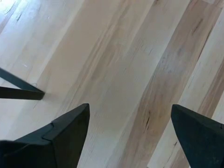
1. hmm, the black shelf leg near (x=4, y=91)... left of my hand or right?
Left.
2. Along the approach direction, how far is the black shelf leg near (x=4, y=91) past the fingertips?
41 mm.
